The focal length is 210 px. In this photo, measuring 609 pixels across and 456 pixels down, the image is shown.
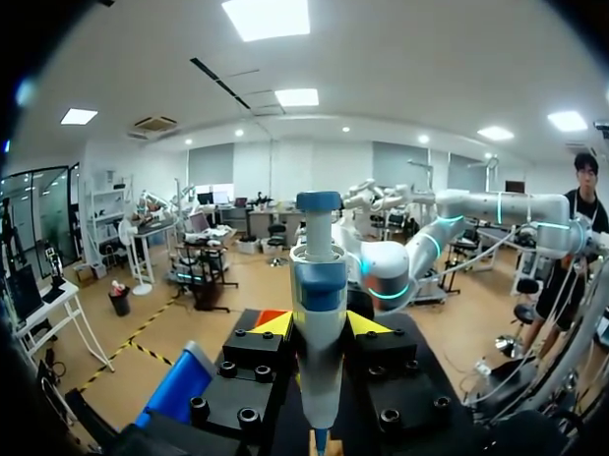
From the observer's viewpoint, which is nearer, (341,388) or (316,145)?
(341,388)

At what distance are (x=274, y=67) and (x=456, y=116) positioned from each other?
2.870 m

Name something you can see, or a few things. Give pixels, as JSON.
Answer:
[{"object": "pipette", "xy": [320, 274]}]

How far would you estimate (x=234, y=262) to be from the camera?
335.0cm

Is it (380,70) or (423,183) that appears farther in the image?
(423,183)

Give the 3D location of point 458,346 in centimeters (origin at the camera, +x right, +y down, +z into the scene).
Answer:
(135.8, 105.3, 125.1)

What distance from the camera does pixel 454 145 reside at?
3.880m

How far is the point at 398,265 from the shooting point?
0.391 m

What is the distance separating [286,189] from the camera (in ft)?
17.166

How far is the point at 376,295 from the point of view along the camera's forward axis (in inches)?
16.77

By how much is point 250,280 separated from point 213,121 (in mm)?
3095

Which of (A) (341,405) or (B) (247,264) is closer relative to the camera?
(A) (341,405)

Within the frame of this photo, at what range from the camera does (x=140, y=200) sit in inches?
79.19

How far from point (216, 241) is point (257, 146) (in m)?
4.030

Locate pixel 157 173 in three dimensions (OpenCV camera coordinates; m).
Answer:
(-3.804, -1.430, 4.297)

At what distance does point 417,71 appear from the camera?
1.538 metres

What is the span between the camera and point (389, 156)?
16.237 feet

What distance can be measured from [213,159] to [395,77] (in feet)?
16.638
